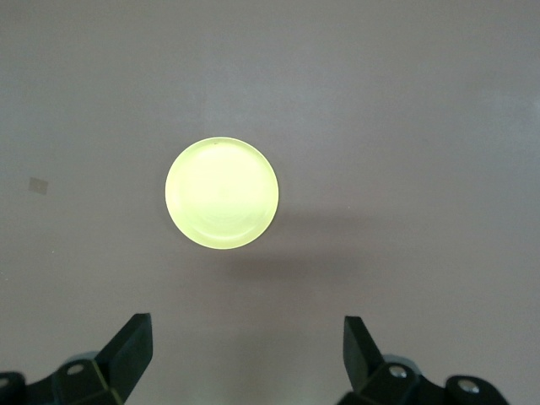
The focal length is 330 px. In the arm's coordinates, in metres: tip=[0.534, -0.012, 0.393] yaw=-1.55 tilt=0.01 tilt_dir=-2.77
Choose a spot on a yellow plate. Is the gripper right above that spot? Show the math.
Yellow plate: at (222, 193)
Spot straight below the gripper: (262, 209)
Gap right in the image: about -0.067 m
Gap up in the image: about 0.027 m
Image right, in the arm's axes = (cos(yaw), sin(yaw)) = (cos(-1.55), sin(-1.55)) = (0.021, -1.000)
Image up, in the arm's axes = (-sin(yaw), cos(yaw)) = (1.000, 0.021)
Move = gap right * image right + gap up * image up = -0.067 * (0.021, -1.000) + 0.027 * (1.000, 0.021) = (0.026, 0.068) m
Goal = tip + move = (0.534, -0.012) + (0.026, 0.068) = (0.560, 0.056) m
Length of the move = sqrt(0.026^2 + 0.068^2) = 0.073 m
Lined up (within 0.02 m)? 0.073 >= 0.02, so no
